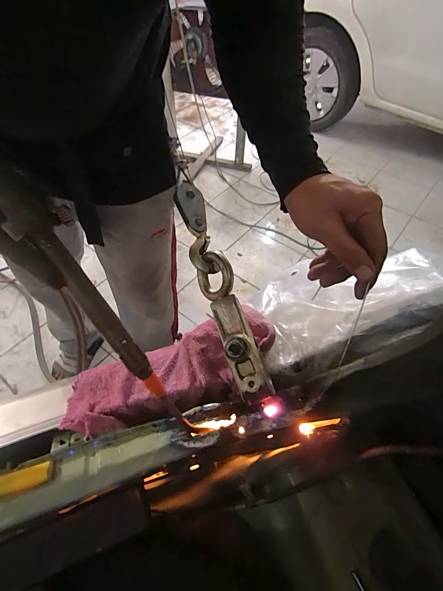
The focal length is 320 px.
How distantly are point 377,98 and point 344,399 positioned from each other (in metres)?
2.106

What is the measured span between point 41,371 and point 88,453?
3.240 ft

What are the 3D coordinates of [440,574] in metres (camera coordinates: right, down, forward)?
(0.304, 0.387, 0.445)

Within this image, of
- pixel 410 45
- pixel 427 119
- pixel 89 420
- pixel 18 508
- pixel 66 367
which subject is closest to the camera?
pixel 18 508

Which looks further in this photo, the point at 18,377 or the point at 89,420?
the point at 18,377

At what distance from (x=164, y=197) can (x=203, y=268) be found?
180 mm

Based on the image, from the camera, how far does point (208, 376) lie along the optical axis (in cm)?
45.2

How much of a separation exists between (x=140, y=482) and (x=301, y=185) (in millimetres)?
403

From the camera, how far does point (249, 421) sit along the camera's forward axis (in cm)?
38.7

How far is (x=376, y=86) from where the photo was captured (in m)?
1.849

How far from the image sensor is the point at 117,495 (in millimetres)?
399

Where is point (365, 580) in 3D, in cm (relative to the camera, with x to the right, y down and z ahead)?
(19.9, 39.4, 44.2)

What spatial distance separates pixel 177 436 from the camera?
0.374 m

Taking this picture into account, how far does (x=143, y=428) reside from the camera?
1.278 ft

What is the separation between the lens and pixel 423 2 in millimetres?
1552

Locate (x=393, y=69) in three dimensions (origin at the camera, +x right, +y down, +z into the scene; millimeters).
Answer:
(941, -1236, 1753)

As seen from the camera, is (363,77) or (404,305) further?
(363,77)

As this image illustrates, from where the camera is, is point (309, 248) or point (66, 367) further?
point (309, 248)

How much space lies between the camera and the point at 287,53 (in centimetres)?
32.6

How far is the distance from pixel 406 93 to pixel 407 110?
9.5 centimetres

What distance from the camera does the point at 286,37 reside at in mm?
315

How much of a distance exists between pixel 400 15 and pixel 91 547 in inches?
93.07

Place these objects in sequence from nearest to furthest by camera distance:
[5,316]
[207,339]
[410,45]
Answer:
[207,339] → [5,316] → [410,45]
